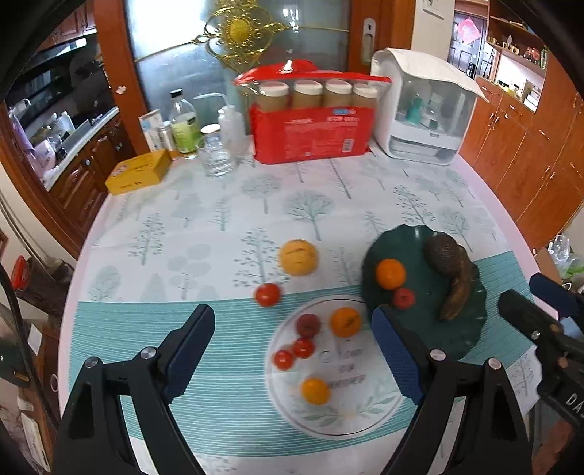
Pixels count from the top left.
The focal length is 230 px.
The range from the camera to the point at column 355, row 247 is 37 centimetres.
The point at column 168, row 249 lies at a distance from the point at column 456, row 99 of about 75 centimetres.
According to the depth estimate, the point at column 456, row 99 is 36 centimetres from the camera.
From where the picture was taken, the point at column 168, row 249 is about 37 centimetres away.
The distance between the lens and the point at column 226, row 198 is 44 centimetres.
